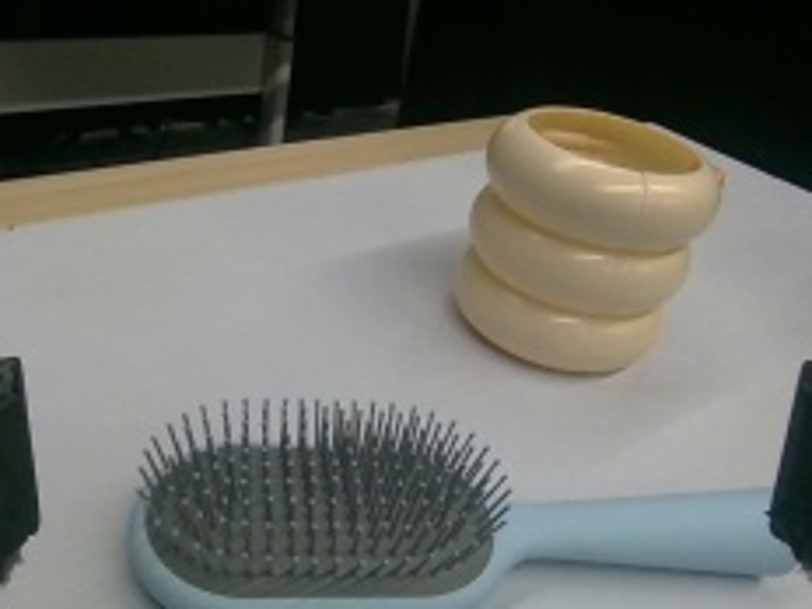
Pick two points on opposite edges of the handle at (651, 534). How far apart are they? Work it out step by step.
Physical span ≈ 2.2 cm
Edge pixels: (651, 498), (651, 565)
Span in pixels = 565 - 498 = 67 px
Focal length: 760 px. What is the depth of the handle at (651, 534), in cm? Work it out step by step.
Distance = focal length * physical span / span in pixels = 760 * 2.2 / 67 = 25.0 cm
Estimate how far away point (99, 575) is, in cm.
23.1
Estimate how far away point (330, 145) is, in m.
0.607
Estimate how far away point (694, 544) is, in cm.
25.6
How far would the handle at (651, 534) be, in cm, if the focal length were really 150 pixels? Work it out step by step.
Distance = focal length * physical span / span in pixels = 150 * 2.2 / 67 = 4.9 cm
